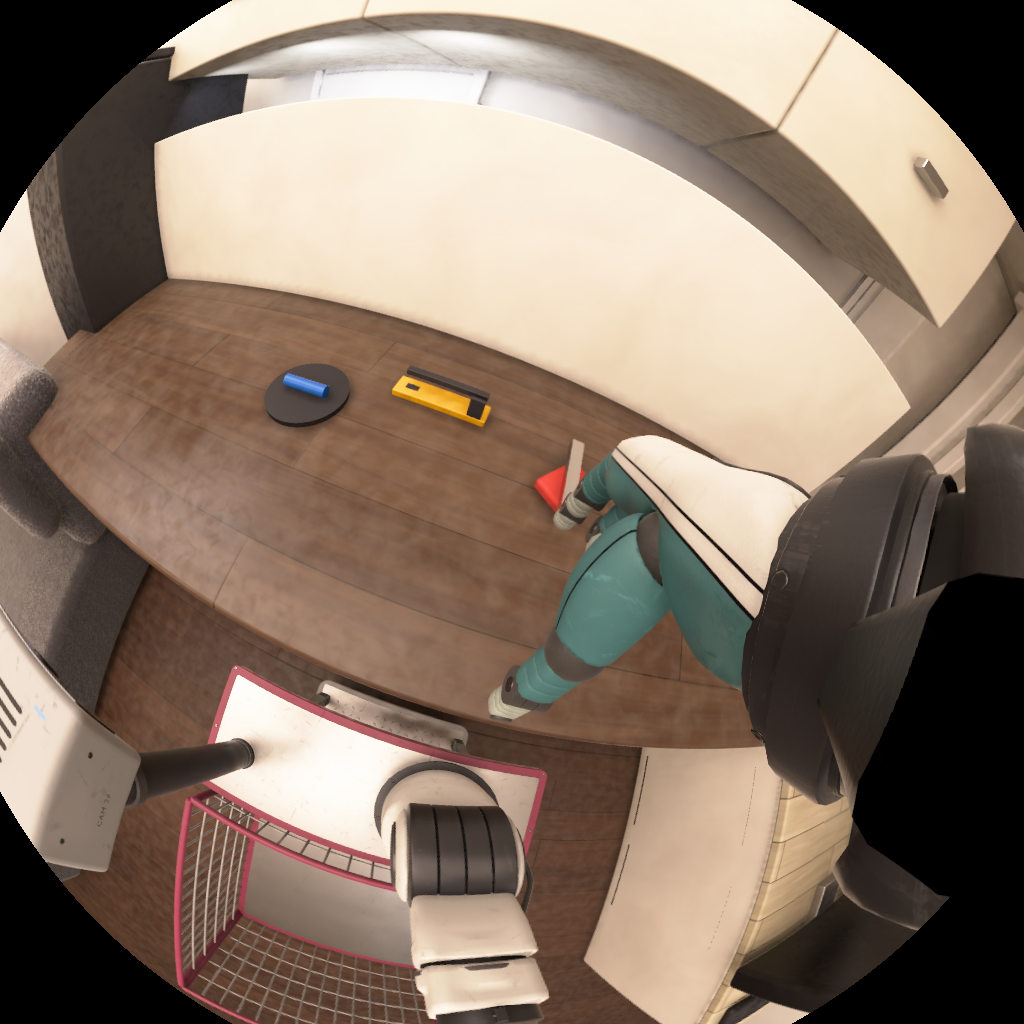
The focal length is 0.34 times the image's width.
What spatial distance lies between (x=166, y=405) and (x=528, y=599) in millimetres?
849

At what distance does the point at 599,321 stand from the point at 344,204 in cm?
68.2

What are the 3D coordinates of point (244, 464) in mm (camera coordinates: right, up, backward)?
(-462, 82, -481)

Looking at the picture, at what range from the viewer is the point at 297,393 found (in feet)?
1.88

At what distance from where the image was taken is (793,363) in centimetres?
61.4

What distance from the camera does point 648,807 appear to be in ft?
3.36

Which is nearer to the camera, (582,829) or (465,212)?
(465,212)

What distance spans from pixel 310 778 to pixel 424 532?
425 millimetres

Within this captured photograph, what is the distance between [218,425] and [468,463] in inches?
20.00

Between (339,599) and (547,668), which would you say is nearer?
(547,668)

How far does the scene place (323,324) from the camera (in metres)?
0.71

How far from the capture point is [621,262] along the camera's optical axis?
1.898 feet

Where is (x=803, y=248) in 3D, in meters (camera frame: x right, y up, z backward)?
(1.174, 1.061, -0.771)

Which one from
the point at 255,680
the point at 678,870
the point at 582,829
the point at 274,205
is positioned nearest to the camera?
the point at 255,680

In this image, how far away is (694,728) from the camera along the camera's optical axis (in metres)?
0.49

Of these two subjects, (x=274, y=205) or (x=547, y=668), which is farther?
(x=274, y=205)

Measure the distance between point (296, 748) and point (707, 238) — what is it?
113.5 cm

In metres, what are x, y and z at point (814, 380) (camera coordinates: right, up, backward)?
(0.775, 0.337, -0.620)

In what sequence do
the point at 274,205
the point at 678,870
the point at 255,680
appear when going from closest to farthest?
the point at 255,680, the point at 274,205, the point at 678,870

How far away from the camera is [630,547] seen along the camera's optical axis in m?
0.09

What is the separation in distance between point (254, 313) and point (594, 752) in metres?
1.98

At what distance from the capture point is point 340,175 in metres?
0.47

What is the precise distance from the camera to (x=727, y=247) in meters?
0.47
